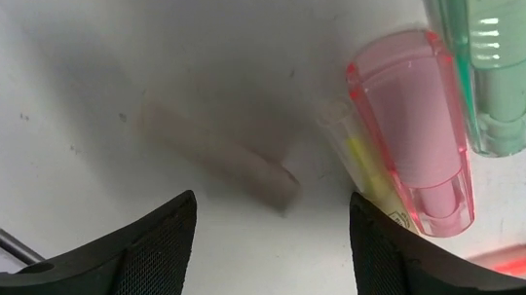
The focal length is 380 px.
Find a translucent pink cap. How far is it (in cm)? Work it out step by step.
Pixel: (402, 88)
Endpoints: (383, 154), (461, 115)
Size in the image = √((461 - 383)² + (154 - 115)²) = 87 px
Actual size ≈ 2.6 cm
Distance = focal length × actual size / size in the image = 380 × 2.6 / 87 = 11.4 cm
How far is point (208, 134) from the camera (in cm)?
12.8
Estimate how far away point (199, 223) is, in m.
0.165
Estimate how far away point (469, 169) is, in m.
0.131
